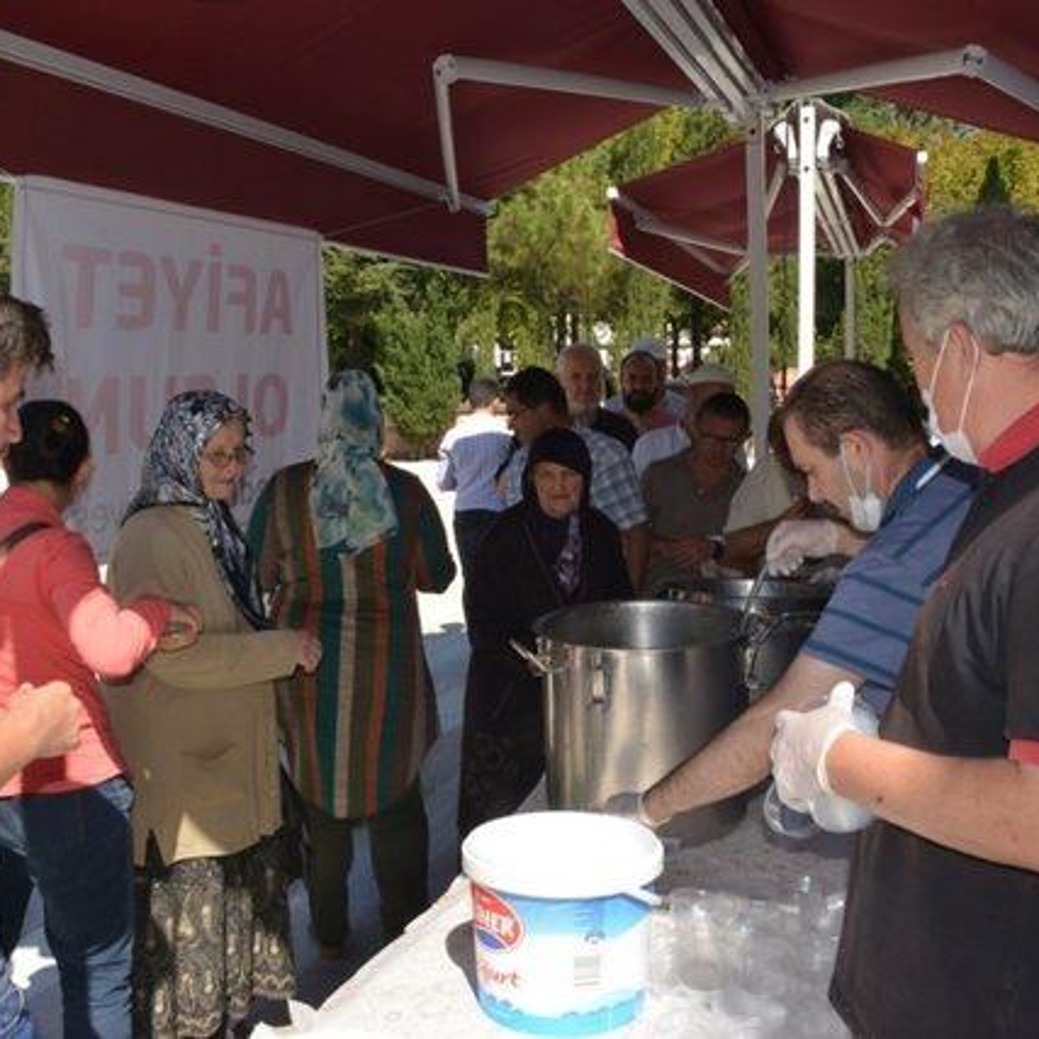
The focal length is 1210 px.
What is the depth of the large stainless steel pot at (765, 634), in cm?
230.3
